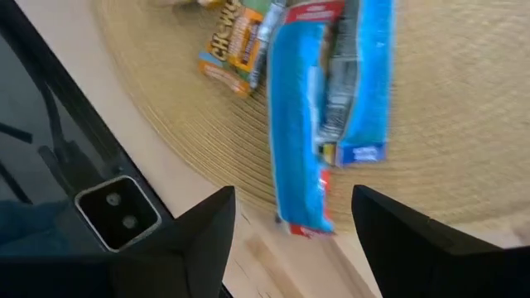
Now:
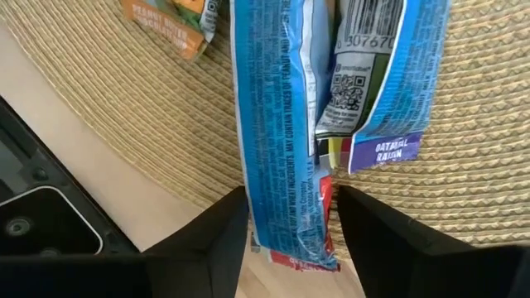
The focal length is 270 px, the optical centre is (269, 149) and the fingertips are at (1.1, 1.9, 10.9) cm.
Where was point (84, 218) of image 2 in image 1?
[148, 200]
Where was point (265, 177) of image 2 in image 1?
[286, 169]
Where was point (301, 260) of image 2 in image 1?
[309, 228]
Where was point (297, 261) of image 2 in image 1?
[306, 230]
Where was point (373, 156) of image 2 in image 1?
[352, 155]
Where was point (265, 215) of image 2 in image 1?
[285, 197]
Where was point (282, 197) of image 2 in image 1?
[297, 183]
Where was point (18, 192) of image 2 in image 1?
[106, 179]
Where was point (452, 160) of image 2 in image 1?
[407, 160]
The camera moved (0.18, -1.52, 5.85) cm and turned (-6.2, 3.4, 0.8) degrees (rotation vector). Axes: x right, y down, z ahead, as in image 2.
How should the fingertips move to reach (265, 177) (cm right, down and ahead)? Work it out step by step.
In image 1: (286, 169)
Lens distortion: small
Without the rotation = (286, 169) rotated by (6.2, -3.4, -0.8) degrees = (270, 140)
Shift in y = 140 - 177 = -37 px
Pixels from centre = 140 - 149 = -9 px
Depth = (focal length * move down - pixels from centre * move ahead) / shift = (270 * (-1.52) - (-9) * 5.85) / (-37) = (-410.4 - (-52.65)) / (-37) = -357.75 / (-37) = 9.7 cm
Right of the camera = (x - centre x) * depth / focal length = (265 - 269) * 9.7 / 270 = -0.1 cm
Down from the camera = (y - centre y) * depth / focal length = (177 - 149) * 9.7 / 270 = 1.0 cm
Offset = (right, down, depth) - fingertips = (-0.1, 1.0, 9.7) - (1.1, 1.9, 10.9) = (-1.2, -0.9, -1.2) cm
Between the fingers? maybe
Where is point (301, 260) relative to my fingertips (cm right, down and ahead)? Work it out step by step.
In image 1: (309, 228)
Lens distortion: small
Without the rotation = (309, 228) rotated by (6.2, -3.4, -0.8) degrees = (293, 196)
Shift in y = 196 - 260 = -64 px
Pixels from centre = 196 - 149 = 47 px
Depth = (focal length * move down - pixels from centre * move ahead) / shift = (270 * (-1.52) - 47 * 5.85) / (-64) = (-410.4 - 274.95) / (-64) = -685.35 / (-64) = 10.7 cm
Right of the camera = (x - centre x) * depth / focal length = (301 - 269) * 10.7 / 270 = 1.3 cm
Down from the camera = (y - centre y) * depth / focal length = (260 - 149) * 10.7 / 270 = 4.4 cm
Offset = (right, down, depth) - fingertips = (1.3, 4.4, 10.7) - (1.1, 1.9, 10.9) = (0.2, 2.5, -0.2) cm
Between the fingers? no
